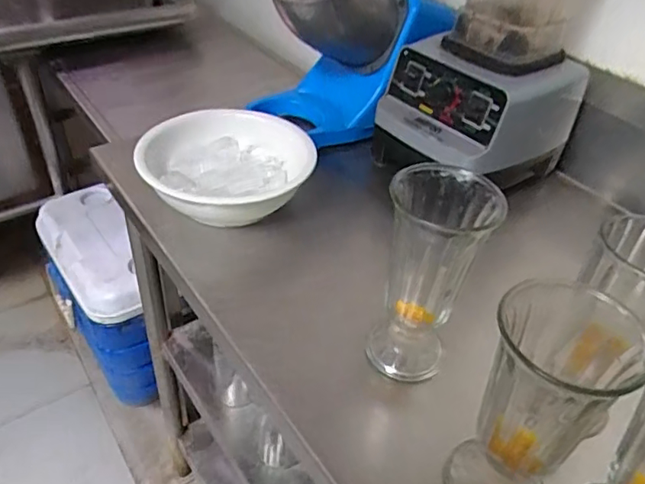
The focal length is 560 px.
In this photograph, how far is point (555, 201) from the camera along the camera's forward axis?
78.7cm

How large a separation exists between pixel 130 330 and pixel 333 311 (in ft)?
2.264

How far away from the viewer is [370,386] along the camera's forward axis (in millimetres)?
509

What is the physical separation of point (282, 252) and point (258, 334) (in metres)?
0.131

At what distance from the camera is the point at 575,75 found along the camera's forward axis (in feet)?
2.440

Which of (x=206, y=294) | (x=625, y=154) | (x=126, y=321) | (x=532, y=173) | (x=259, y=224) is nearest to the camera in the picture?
(x=206, y=294)

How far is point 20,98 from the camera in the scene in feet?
4.457

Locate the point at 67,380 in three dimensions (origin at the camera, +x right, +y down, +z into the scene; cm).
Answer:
(-72.0, 39.1, 156.7)

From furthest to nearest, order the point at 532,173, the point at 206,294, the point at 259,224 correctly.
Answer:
the point at 532,173 → the point at 259,224 → the point at 206,294

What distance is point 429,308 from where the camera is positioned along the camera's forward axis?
1.527 ft

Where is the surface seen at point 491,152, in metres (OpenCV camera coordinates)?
(0.209, -0.111, 0.684)

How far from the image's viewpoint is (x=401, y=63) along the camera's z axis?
751mm

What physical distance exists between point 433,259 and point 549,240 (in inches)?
16.90

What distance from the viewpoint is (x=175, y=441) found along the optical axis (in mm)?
1241

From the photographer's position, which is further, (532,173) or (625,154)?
(625,154)

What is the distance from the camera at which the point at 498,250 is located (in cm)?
80.3

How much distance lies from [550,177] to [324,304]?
1.508 ft

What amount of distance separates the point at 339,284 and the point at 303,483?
15.60 inches

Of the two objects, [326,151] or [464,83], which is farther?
[326,151]

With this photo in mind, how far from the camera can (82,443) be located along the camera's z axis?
4.522 feet

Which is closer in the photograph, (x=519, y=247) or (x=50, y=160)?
(x=519, y=247)

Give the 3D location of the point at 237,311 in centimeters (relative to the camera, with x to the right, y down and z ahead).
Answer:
(-8.7, 7.1, 56.8)

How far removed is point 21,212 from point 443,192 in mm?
1349
